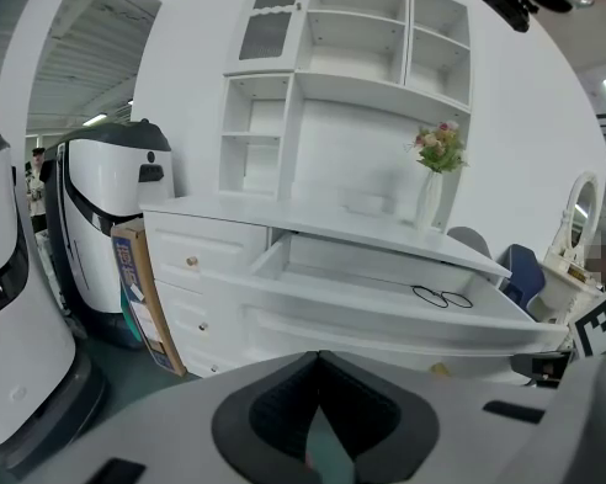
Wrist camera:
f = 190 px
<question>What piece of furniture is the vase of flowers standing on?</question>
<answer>It's standing on a white desk with shelves above it.</answer>
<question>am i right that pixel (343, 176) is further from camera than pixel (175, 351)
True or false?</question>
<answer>true</answer>
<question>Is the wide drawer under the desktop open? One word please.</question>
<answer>Yes</answer>
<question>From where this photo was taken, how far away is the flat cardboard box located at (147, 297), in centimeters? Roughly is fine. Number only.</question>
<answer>52</answer>
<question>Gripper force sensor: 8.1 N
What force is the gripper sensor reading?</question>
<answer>The gripper force sensor reads 8.1 N.</answer>
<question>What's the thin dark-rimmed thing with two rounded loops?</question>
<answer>It's a pair of glasses.</answer>
